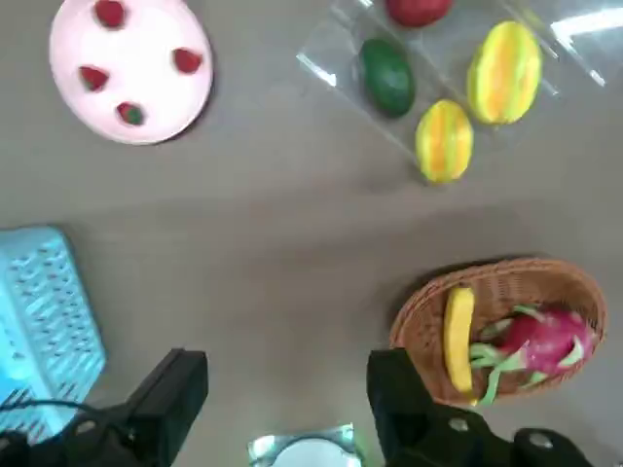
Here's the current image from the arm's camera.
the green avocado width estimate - 6 centimetres
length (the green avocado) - 9 centimetres
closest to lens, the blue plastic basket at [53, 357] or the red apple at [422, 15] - The red apple
